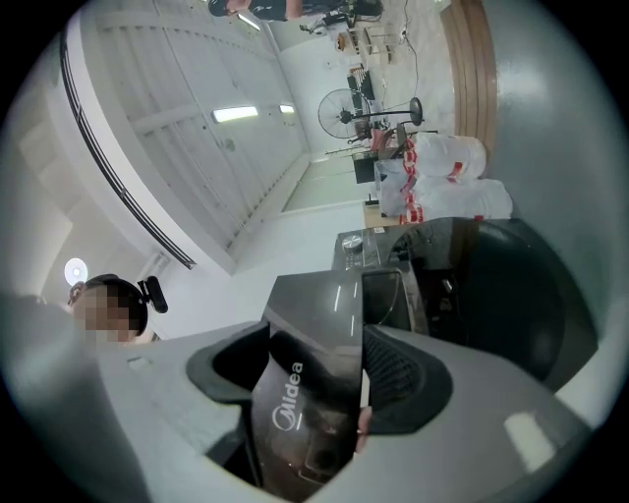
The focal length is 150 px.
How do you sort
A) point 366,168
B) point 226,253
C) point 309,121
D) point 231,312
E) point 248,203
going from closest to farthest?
1. point 231,312
2. point 226,253
3. point 366,168
4. point 248,203
5. point 309,121

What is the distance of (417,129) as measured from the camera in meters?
1.526

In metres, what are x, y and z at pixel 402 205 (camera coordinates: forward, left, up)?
(1.439, -0.930, 0.501)

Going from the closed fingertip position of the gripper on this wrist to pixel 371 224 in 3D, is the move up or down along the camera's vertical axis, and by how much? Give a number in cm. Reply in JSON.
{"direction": "up", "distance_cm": 36.3}

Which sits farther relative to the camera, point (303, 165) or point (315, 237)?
point (303, 165)

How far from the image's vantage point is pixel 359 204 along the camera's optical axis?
1.985 metres

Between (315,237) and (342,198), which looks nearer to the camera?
(315,237)

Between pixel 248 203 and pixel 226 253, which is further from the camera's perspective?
pixel 248 203

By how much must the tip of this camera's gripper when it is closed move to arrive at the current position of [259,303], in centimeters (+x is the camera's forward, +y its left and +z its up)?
(125.4, 54.8, -44.9)

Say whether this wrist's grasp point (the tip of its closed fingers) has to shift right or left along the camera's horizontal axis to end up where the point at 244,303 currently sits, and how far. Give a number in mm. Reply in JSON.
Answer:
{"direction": "left", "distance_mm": 746}

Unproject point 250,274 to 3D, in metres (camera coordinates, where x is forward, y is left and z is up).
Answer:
(1.664, 0.789, -0.269)

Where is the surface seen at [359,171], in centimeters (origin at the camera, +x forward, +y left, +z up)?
(211.2, -66.9, 126.5)

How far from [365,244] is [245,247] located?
2.044 m

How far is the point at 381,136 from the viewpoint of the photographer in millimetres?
2235

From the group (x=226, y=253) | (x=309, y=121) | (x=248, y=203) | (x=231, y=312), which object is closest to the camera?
(x=231, y=312)

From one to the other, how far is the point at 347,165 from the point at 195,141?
358.8 centimetres

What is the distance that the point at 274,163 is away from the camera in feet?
10.725

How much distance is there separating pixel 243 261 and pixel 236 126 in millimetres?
2460

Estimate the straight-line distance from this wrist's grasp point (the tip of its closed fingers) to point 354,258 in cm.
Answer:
34.2

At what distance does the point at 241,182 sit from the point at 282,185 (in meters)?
1.241

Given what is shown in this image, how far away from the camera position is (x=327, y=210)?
2115 mm

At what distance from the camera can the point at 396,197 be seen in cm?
138.8

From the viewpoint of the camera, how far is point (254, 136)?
98.25 inches

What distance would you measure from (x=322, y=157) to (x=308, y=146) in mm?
868

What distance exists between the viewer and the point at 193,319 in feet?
4.693

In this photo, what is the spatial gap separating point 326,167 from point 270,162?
1725mm

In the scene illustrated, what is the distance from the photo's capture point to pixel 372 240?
1.516ft
